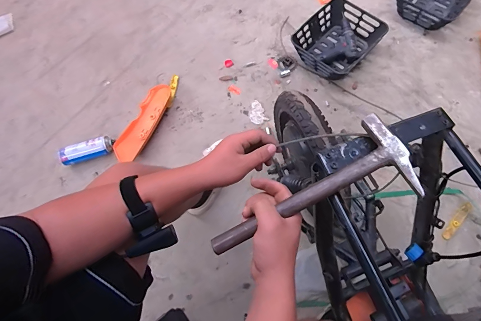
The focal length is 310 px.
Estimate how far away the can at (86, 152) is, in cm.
108.4
